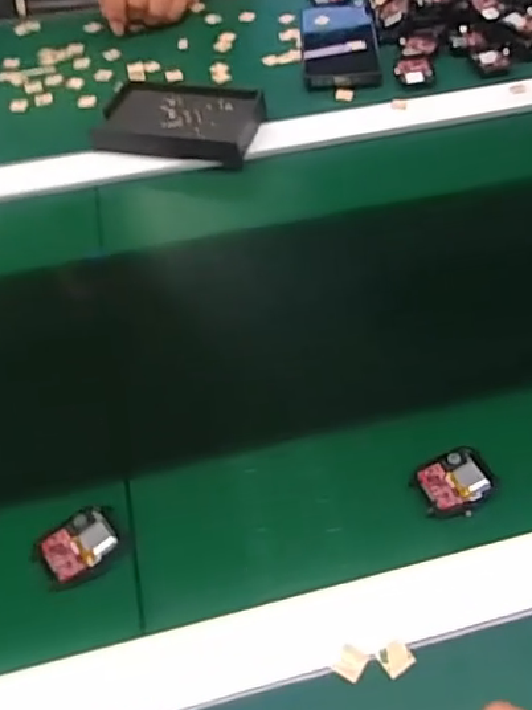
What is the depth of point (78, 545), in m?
0.407
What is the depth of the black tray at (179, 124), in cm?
67.8
